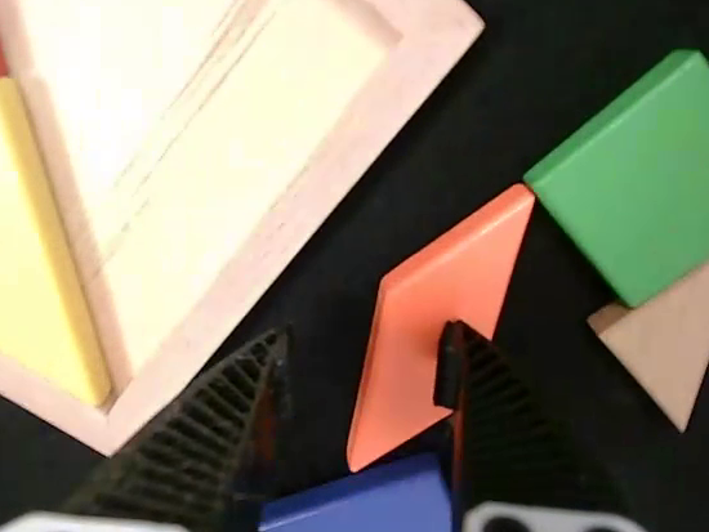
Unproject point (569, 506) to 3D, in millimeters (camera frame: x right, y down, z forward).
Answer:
(28, 32, 78)

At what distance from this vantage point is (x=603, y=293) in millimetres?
128

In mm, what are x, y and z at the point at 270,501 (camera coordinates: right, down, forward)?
(-21, 60, 148)

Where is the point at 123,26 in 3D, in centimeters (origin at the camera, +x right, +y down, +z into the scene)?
(-4.2, -4.3, 10.5)

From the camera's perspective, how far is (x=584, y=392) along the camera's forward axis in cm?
13.9

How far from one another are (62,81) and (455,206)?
0.079 metres

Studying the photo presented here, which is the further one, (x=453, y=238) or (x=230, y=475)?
(x=453, y=238)

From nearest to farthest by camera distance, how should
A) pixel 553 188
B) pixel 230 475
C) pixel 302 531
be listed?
pixel 230 475 → pixel 553 188 → pixel 302 531

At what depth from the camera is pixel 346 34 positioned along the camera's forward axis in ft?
0.350

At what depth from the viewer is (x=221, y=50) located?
107mm

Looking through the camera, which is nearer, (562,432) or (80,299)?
(562,432)

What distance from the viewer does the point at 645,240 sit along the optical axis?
0.113 meters

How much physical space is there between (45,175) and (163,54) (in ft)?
0.111

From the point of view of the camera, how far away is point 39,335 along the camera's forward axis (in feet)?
0.400

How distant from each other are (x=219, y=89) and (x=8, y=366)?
7.6 cm

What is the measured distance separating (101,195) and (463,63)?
7.5 cm

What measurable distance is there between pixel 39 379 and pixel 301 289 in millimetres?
60

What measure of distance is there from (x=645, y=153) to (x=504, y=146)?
2.5 centimetres

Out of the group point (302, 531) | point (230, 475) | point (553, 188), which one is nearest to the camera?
point (230, 475)

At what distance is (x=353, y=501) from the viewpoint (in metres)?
0.139

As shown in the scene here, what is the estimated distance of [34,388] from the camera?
12.7 centimetres

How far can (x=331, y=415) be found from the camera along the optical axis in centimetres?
13.9
